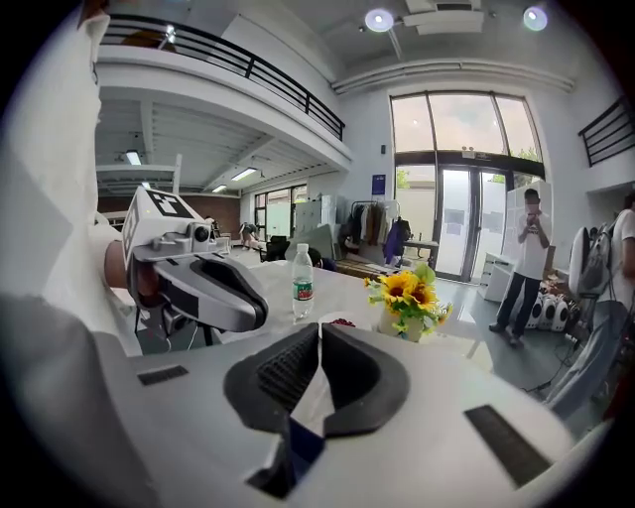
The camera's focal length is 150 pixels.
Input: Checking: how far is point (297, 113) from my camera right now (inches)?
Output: approx. 71.3 inches
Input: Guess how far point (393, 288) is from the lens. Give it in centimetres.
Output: approx. 34.9 centimetres
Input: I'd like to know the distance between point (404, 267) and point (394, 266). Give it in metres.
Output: approx. 0.282 metres
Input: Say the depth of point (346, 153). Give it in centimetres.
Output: approx. 304.2 centimetres
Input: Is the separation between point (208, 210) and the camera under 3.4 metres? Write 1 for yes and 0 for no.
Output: 0
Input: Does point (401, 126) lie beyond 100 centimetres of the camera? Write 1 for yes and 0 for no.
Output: 1
